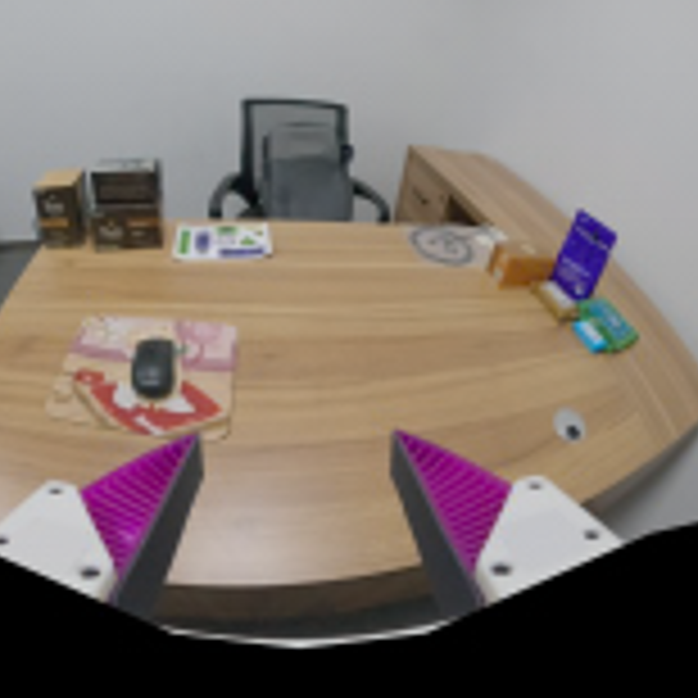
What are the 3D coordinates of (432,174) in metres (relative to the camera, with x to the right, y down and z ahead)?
(0.330, -0.637, 1.361)

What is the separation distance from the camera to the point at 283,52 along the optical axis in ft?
4.555

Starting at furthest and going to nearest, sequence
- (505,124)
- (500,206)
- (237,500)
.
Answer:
(505,124)
(500,206)
(237,500)

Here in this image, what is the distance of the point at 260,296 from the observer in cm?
66.0

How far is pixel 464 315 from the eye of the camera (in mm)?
724

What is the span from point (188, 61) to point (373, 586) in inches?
77.25

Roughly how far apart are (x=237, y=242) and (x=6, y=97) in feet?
5.837

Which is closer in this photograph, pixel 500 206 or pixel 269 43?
pixel 500 206

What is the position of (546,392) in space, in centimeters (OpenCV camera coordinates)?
(33.7, 8.3, 61.4)

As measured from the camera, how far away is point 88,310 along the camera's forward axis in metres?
0.553

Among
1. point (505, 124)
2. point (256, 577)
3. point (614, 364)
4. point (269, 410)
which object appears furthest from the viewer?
point (505, 124)

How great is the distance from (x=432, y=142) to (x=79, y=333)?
1.929 m

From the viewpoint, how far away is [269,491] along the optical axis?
1.400 ft

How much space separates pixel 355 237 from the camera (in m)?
0.860

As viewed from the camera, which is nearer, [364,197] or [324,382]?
[324,382]

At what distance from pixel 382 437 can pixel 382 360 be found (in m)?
0.140

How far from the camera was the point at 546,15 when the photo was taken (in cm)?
101.1

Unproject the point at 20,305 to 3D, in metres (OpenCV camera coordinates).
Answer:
(-0.572, -0.052, 0.517)

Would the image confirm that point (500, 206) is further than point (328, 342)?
Yes

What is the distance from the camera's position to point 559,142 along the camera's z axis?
123.1cm

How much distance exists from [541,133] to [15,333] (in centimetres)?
180.3

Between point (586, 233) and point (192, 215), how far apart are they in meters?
1.807

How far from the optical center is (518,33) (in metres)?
1.212
